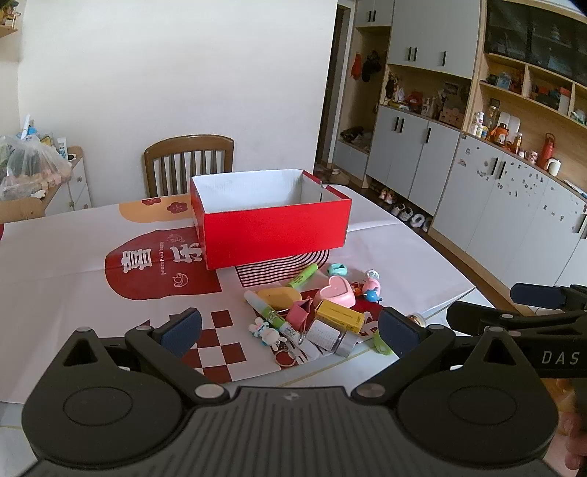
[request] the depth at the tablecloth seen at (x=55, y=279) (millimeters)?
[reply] 383
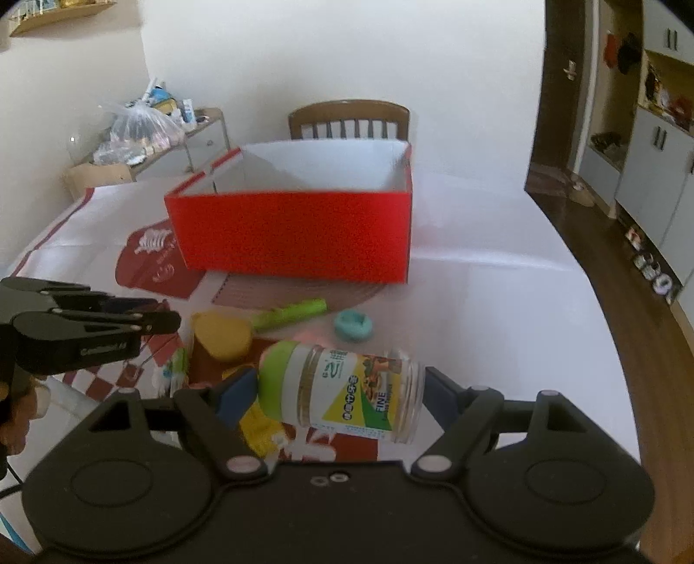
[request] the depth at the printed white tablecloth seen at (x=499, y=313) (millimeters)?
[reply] 325
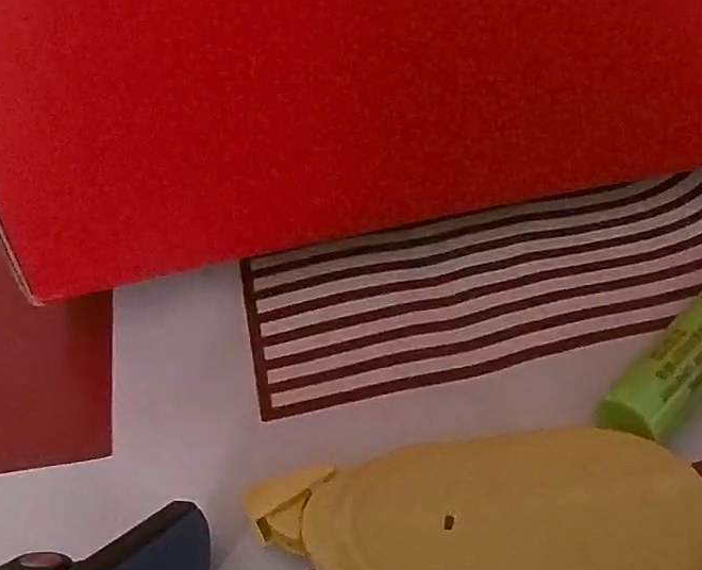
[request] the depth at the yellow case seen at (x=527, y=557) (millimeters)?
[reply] 131
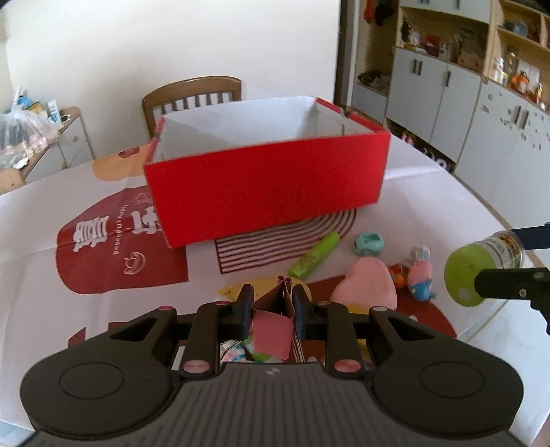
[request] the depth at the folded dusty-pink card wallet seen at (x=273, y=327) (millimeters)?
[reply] 124
